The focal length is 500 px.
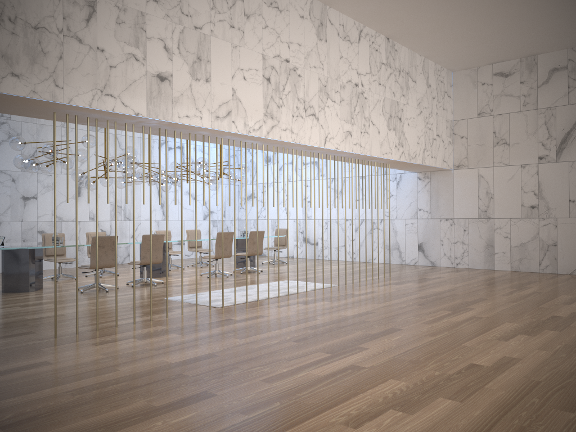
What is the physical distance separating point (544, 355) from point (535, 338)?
69 cm

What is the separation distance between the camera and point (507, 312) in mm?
6681

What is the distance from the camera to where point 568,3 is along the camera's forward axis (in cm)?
872

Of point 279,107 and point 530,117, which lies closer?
point 279,107

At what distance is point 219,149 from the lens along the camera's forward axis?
17.3 m

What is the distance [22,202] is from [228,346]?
973 cm

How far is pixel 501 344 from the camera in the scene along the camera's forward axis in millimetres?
4997

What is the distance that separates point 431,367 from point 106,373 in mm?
2739

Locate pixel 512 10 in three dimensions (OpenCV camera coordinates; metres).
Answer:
(4.05, -3.70, 9.01)

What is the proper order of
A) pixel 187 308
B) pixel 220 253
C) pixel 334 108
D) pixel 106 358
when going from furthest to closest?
pixel 220 253 > pixel 334 108 > pixel 187 308 > pixel 106 358

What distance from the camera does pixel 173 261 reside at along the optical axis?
15.3m

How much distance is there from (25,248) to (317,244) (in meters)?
9.08

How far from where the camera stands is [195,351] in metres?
4.82

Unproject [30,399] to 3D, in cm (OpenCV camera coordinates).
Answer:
(-184, 131, 356)

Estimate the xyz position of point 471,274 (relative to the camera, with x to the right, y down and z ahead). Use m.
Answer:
(4.12, 1.31, 11.23)

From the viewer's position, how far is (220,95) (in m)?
6.84

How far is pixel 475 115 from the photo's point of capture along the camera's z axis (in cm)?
1237

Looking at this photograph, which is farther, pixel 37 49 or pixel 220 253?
pixel 220 253

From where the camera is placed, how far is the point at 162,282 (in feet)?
32.7

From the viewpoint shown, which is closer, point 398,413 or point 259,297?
point 398,413

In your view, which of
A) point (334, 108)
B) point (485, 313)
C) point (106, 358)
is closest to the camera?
point (106, 358)

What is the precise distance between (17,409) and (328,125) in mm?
6585

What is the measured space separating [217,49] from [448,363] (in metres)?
4.92
